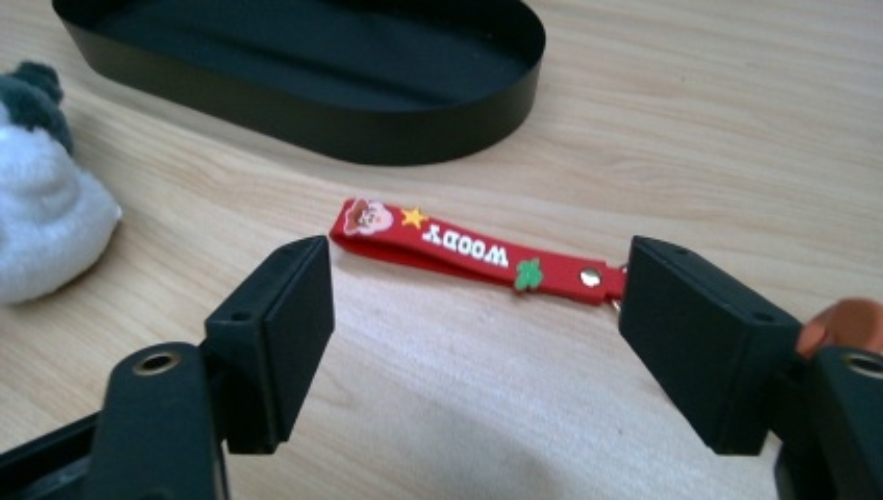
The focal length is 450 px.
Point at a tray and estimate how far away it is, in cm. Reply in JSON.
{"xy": [388, 82], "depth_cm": 25.4}
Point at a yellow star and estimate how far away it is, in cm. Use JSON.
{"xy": [415, 217], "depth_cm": 16.9}
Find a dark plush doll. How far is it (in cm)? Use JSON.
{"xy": [32, 94], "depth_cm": 17.3}
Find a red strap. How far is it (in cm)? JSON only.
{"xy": [388, 234], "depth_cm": 16.3}
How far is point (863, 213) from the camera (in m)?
0.197
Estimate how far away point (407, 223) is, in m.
0.167
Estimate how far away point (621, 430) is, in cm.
13.4
